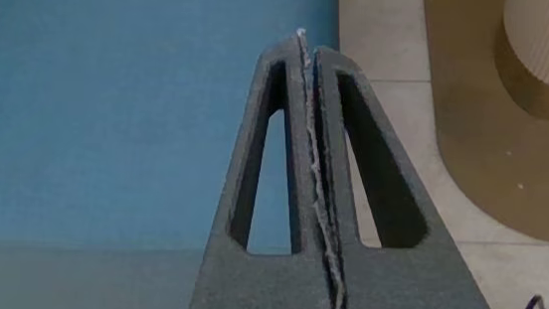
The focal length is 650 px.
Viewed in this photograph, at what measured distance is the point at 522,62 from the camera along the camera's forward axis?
1.179 metres

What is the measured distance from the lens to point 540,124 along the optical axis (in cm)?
124.5

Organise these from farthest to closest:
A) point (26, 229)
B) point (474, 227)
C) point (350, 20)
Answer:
point (350, 20), point (474, 227), point (26, 229)

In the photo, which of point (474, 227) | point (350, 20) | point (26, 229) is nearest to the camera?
point (26, 229)

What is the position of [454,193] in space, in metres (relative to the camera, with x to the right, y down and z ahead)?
(0.321, 0.067, 1.200)

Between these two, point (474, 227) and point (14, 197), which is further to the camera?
point (474, 227)

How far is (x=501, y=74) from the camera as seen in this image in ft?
4.215

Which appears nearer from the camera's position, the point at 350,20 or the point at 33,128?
the point at 33,128

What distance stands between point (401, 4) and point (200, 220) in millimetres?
973

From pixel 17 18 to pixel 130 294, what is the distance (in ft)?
1.146

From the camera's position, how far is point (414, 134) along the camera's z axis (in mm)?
1235

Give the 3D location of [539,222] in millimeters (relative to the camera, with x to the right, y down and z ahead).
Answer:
(449, 112, 1146)

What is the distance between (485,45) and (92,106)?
3.070 feet

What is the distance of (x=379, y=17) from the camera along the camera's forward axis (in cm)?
140.7

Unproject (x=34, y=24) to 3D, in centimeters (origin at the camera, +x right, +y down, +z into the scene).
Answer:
(-28.4, -15.3, 74.7)

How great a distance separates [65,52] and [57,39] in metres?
0.024

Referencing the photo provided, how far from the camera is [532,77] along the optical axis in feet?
3.873

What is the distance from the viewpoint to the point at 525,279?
111.2 centimetres

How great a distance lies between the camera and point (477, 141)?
1226 millimetres

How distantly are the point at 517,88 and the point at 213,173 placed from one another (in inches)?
31.84

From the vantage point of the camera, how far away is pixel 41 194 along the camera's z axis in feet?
2.035

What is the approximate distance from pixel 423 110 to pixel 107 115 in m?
0.758
